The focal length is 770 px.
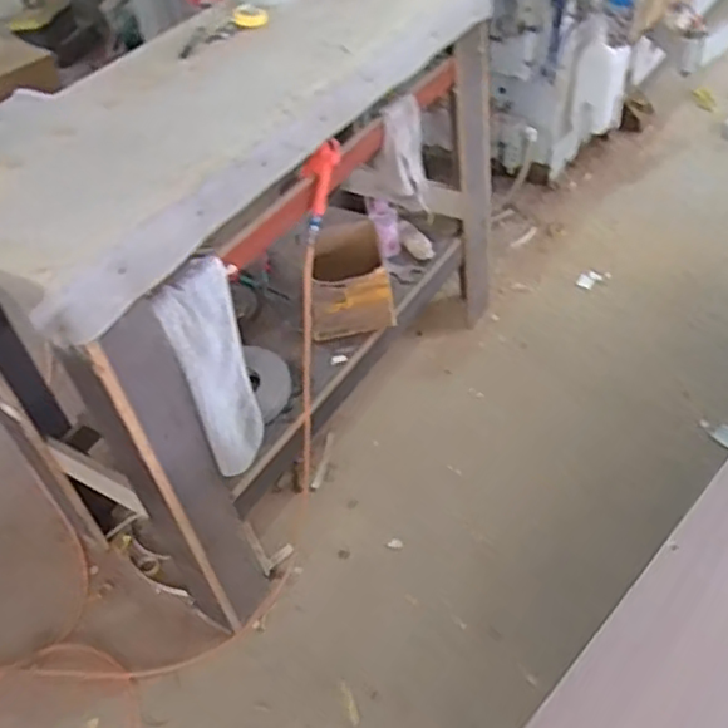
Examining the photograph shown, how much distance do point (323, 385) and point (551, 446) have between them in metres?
0.62

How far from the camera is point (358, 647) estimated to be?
1.60 metres

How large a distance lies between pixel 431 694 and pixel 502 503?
0.48 metres

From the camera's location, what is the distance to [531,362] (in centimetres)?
214.3

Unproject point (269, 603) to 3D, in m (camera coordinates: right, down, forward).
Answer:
(-0.206, 0.521, 1.669)

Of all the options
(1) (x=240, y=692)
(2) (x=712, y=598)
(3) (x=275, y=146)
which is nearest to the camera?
(2) (x=712, y=598)

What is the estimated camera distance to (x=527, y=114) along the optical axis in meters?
2.29

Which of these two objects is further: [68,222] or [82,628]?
[82,628]

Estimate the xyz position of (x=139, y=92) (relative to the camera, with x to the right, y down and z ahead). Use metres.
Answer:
(-0.406, -0.492, 1.388)

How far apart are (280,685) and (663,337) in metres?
1.37

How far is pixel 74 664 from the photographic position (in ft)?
5.26

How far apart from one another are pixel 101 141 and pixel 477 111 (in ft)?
3.17

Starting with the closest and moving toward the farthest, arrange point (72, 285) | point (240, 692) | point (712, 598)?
point (712, 598), point (72, 285), point (240, 692)

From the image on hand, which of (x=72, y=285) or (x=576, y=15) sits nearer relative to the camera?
(x=72, y=285)

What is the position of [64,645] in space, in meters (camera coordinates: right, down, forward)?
(-0.644, 0.606, 1.648)

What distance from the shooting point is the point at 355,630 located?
5.340 feet

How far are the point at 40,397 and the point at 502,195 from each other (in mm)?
1534

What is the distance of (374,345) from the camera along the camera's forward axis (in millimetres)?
1781

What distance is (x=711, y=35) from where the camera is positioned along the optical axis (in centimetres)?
230.3

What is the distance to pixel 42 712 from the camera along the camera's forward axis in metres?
1.54

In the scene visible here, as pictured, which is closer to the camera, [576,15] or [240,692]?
[240,692]

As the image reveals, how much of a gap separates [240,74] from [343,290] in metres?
0.51

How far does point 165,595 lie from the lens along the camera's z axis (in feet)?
5.60
